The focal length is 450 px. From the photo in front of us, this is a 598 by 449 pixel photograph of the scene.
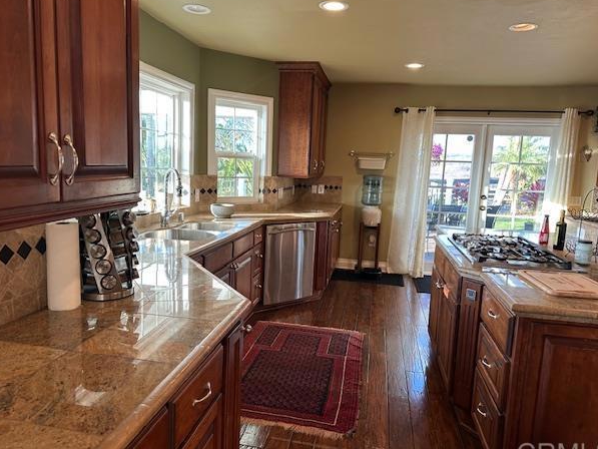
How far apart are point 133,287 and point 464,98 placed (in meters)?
4.87

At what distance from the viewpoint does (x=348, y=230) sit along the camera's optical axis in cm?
591

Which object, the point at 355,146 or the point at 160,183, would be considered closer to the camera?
the point at 160,183

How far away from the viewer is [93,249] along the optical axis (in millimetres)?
1539

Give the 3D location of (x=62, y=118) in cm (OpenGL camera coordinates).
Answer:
(-54, 24, -101)

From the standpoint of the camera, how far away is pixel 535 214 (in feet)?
18.0

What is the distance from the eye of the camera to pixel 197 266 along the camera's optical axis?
2.14 m

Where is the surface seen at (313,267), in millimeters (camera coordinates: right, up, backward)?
(140, -427, -4477)

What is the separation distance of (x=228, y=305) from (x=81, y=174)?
69 cm

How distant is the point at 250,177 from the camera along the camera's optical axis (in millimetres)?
4652

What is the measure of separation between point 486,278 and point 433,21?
6.17ft

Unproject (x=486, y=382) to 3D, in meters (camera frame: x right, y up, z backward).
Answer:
(0.89, -0.75, -2.12)

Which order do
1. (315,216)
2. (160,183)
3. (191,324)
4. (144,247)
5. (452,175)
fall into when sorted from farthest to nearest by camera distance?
(452,175) > (315,216) > (160,183) > (144,247) > (191,324)

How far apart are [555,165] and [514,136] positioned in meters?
0.57

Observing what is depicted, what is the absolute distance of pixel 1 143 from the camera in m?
0.85

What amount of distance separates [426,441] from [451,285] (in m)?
0.91

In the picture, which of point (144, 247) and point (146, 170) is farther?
point (146, 170)

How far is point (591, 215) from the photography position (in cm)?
513

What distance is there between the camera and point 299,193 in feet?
19.3

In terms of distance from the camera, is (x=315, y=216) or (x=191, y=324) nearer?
(x=191, y=324)

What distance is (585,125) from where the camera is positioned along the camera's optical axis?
517 centimetres

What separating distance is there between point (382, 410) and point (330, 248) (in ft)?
7.89

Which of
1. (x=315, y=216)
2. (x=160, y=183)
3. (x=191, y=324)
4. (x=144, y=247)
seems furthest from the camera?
(x=315, y=216)
